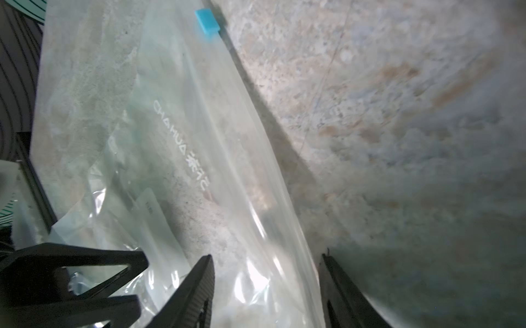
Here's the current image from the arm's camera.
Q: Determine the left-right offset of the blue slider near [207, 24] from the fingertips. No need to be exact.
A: 3 cm left to line up with the blue slider near [207, 24].
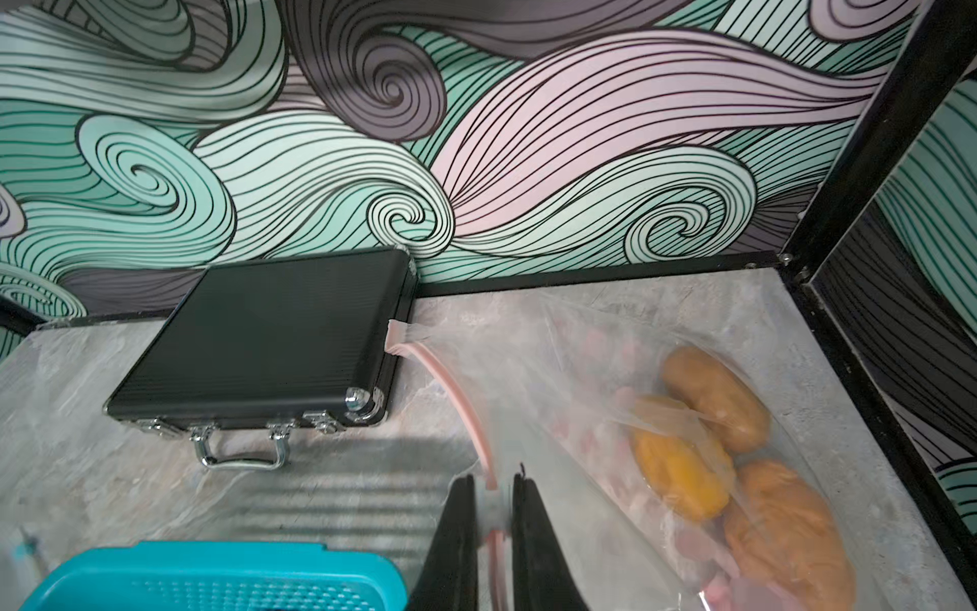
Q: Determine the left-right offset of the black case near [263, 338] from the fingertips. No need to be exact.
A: 26 cm left to line up with the black case near [263, 338].
